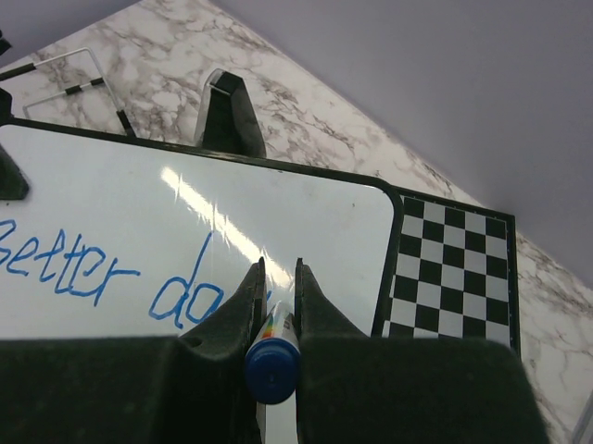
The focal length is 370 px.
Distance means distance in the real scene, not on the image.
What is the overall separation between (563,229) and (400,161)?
283mm

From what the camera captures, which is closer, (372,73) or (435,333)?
(435,333)

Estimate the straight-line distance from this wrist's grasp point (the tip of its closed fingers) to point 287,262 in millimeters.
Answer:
41

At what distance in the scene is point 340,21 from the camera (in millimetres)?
618

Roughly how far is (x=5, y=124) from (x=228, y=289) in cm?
23.2

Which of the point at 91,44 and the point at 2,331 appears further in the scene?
the point at 91,44

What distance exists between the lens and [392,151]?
0.681m

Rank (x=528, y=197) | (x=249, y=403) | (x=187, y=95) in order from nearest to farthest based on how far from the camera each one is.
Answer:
1. (x=249, y=403)
2. (x=528, y=197)
3. (x=187, y=95)

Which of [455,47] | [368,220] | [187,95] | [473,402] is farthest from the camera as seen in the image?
[187,95]

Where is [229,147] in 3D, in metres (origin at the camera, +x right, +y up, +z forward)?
(-0.098, 0.108, 0.513)

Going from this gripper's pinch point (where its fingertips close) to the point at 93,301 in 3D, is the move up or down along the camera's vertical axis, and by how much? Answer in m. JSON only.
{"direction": "down", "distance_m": 0.024}

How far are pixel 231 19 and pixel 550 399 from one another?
91.1 centimetres

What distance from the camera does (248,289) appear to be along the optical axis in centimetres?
11.0

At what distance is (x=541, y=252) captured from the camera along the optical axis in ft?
2.028

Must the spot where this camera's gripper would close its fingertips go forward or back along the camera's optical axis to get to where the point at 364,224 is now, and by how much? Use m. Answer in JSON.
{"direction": "forward", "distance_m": 0.045}

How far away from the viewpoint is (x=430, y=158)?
2.210ft

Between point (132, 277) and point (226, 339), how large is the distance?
15.1 cm

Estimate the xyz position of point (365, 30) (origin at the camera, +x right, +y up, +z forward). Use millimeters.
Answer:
(109, 318, 592)

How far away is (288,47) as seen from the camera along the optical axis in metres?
0.751

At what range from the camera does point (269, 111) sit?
0.693 m

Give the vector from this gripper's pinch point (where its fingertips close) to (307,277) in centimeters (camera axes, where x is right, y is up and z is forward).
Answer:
(0.9, 0.2, -2.7)

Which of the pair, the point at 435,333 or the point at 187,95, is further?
the point at 187,95

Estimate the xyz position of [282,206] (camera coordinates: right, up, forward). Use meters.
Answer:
(-0.009, 0.010, 0.201)

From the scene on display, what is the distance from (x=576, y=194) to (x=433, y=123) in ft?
0.779

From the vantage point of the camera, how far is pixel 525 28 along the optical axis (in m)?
0.431

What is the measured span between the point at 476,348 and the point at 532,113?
57.0cm

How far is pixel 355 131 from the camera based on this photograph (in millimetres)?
692
